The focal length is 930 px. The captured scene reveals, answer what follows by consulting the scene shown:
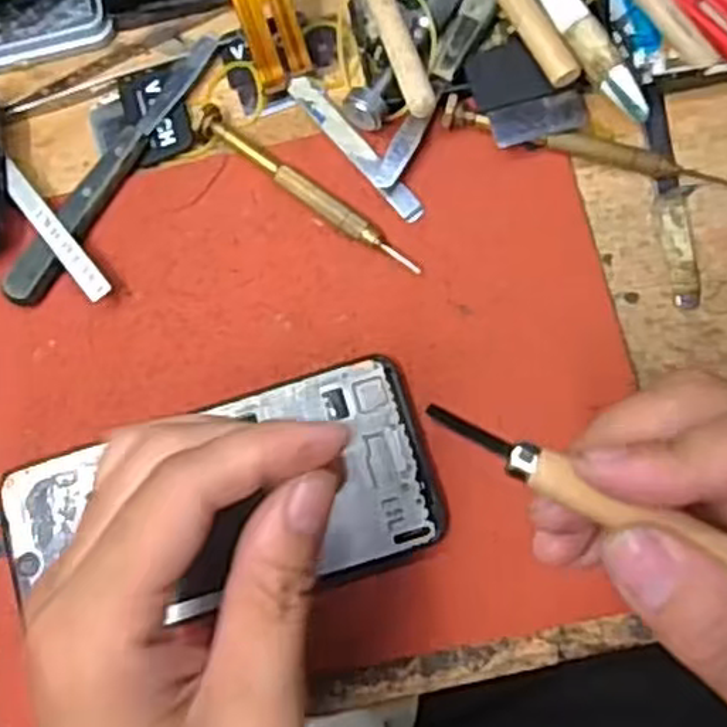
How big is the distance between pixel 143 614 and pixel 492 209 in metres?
0.22

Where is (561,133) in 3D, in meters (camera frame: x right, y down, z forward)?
(0.076, -0.090, 0.363)

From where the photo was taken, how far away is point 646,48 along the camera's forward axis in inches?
14.78

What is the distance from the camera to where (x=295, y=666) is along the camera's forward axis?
0.779ft

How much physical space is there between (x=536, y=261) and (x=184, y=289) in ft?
0.45

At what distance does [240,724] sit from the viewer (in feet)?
0.74

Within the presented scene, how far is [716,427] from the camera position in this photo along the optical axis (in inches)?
8.92

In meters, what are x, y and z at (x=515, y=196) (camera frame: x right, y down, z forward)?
(0.059, -0.067, 0.368)

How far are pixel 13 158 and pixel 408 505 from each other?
0.22 m

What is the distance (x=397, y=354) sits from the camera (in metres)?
0.36

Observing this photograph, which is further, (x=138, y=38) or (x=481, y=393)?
(x=138, y=38)

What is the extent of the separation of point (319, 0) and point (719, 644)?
293 millimetres

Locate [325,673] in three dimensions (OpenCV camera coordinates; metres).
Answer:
(-0.014, 0.109, 0.336)

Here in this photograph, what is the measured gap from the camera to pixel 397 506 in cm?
34.1

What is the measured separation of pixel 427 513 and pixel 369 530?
0.02 metres

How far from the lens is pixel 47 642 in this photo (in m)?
0.21

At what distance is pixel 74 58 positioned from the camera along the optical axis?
38.7 cm

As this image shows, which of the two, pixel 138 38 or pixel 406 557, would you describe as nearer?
pixel 406 557

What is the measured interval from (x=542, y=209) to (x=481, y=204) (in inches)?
0.93

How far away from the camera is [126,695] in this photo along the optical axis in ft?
0.71
